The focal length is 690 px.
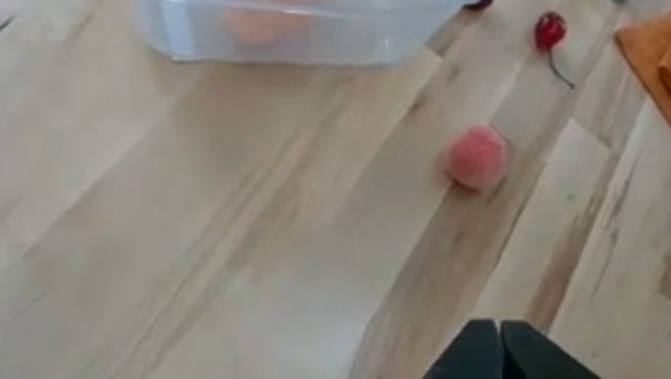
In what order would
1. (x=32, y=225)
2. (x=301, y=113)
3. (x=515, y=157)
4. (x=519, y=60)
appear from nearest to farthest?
(x=32, y=225) < (x=301, y=113) < (x=515, y=157) < (x=519, y=60)

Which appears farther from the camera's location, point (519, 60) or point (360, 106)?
point (519, 60)

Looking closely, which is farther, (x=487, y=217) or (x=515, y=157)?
(x=515, y=157)

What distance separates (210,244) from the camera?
321 millimetres

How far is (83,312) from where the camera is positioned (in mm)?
293

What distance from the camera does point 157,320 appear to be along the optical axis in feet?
0.983

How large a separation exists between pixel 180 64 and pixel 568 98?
0.241 m

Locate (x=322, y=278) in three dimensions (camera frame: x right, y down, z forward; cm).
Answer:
(-0.5, 4.3, 33.0)

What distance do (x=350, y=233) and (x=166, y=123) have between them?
0.330 feet

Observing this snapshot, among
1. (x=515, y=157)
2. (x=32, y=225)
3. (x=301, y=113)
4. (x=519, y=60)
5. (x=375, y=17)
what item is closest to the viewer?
(x=32, y=225)

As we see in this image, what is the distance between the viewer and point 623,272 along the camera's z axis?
391mm

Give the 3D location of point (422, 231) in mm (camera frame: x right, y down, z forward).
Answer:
(46, 22, 359)

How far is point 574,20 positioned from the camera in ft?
1.556

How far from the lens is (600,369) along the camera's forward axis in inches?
14.06

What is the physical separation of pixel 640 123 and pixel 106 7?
1.098 ft

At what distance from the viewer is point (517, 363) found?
0.084 metres

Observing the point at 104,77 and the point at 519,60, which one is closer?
the point at 104,77

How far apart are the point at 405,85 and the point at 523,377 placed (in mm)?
329

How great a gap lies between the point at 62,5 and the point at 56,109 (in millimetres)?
56

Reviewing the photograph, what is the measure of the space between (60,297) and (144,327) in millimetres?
34

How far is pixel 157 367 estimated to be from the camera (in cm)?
29.1

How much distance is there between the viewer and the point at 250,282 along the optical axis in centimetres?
31.9

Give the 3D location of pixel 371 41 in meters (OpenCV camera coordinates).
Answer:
(0.020, -0.076, 0.361)
